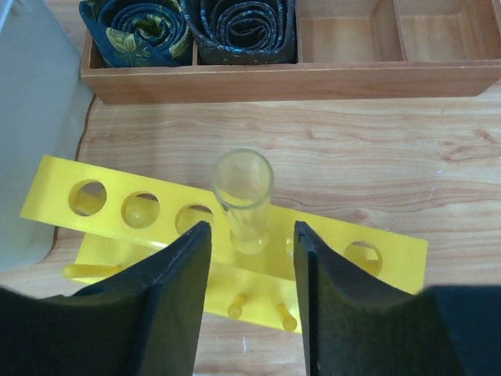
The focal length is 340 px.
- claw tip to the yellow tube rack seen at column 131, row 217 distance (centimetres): 8.4
